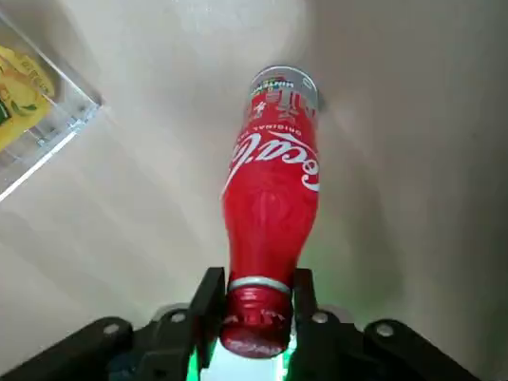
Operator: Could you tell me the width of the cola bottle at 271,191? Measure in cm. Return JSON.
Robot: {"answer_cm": 4.3}
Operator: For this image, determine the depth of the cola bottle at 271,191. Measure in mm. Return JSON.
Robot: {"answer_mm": 163}
